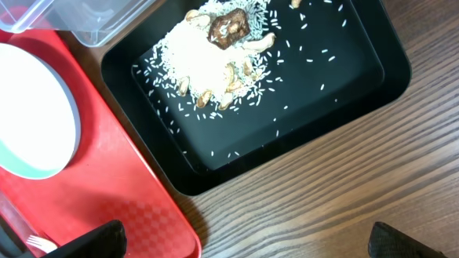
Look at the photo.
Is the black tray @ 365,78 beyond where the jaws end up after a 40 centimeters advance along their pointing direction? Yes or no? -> no
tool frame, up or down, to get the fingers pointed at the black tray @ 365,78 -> Move the gripper up.
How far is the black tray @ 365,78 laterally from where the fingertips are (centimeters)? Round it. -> 12 centimeters right, roughly.
